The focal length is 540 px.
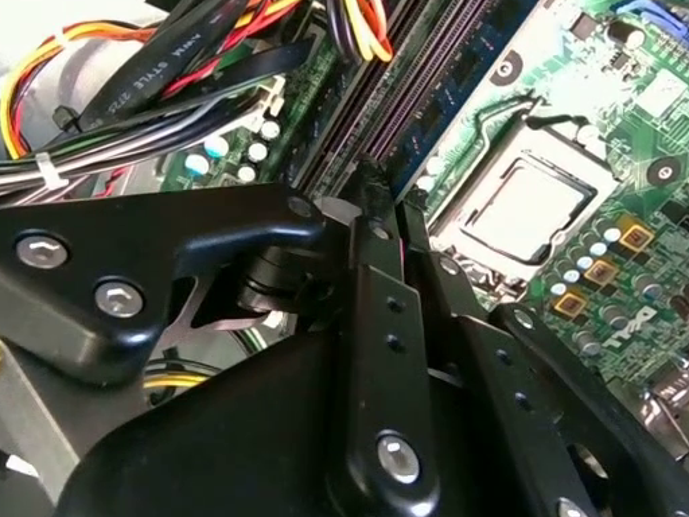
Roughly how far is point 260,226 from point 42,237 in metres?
0.04

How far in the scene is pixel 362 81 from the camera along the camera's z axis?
0.498ft

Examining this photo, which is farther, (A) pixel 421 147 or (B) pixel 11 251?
(A) pixel 421 147

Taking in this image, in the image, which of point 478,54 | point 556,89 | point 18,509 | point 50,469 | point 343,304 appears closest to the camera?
point 50,469

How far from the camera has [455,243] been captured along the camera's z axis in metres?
0.20

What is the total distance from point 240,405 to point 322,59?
12.0cm

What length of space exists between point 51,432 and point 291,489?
29 mm

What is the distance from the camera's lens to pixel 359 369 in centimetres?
7.6

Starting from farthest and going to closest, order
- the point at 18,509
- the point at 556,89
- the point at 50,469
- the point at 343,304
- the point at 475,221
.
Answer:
the point at 18,509 → the point at 475,221 → the point at 556,89 → the point at 343,304 → the point at 50,469

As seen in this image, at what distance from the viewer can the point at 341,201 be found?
0.14m

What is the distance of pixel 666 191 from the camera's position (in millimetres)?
195

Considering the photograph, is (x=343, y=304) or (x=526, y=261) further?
(x=526, y=261)

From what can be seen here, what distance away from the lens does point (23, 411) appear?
0.222 feet

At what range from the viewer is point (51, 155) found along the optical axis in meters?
0.11

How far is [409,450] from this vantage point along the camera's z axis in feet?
0.22

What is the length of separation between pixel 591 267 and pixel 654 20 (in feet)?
0.30

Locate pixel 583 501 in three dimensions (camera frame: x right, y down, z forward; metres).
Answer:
(0.031, 0.031, 0.070)

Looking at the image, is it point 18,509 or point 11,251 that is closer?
point 11,251

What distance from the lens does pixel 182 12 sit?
0.10 m

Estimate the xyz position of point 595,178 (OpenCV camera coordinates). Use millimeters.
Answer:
(88, -28, 185)

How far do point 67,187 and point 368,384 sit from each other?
8.9 cm

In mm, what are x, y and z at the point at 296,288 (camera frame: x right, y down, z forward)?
(-10, 6, 112)

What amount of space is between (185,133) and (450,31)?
0.08 m
